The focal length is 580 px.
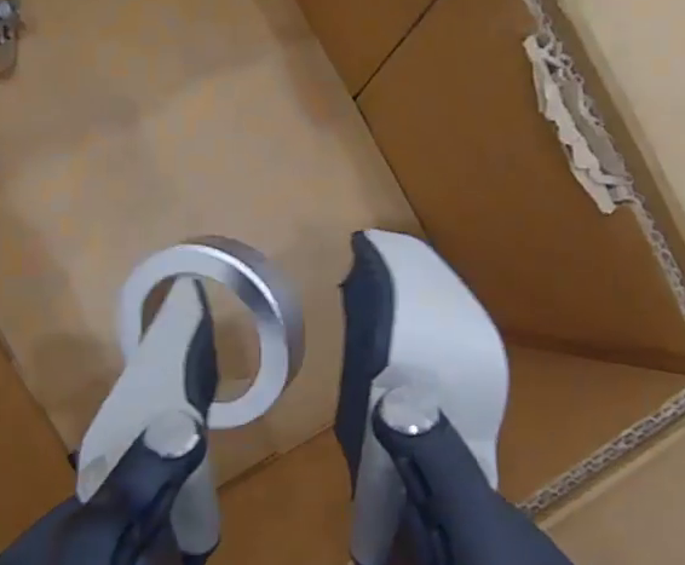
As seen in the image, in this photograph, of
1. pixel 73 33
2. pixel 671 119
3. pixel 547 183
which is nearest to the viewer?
pixel 671 119

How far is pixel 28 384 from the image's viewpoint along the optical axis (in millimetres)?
276

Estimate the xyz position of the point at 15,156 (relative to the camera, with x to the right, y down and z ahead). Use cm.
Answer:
(-16.6, -6.3, 27.5)

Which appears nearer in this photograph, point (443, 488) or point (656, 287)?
point (443, 488)

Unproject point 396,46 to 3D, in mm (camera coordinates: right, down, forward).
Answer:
(21, -100, 245)

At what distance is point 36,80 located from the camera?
27.7 cm

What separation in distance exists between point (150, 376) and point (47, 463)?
0.194m

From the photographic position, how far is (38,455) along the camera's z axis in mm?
246

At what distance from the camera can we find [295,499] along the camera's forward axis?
9.97 inches

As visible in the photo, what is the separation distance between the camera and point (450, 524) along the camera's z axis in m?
0.074

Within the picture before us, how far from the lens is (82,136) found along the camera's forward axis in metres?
0.282

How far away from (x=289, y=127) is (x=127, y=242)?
0.339 ft

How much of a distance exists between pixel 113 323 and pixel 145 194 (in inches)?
2.68

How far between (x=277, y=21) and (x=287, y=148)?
0.224ft

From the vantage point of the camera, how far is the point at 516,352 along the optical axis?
10.99 inches

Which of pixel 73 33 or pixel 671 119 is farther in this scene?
pixel 73 33

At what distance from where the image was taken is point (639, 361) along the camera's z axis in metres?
0.209
